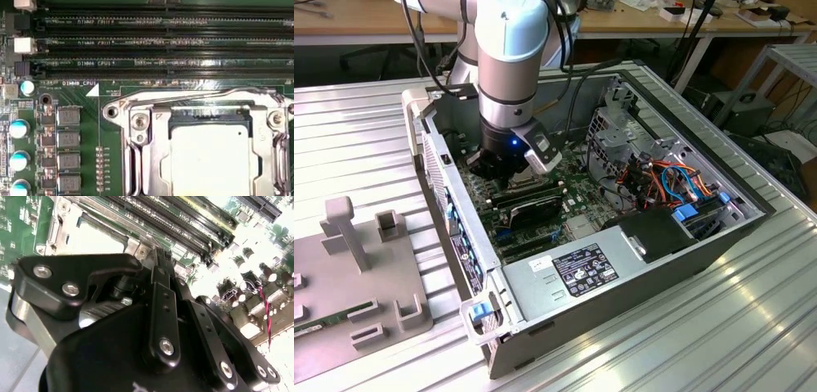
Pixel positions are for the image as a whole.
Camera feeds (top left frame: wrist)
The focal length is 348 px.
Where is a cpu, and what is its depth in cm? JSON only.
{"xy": [208, 166], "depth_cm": 16.8}
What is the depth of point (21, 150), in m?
0.168
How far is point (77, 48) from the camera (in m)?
0.171
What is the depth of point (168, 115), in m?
0.168
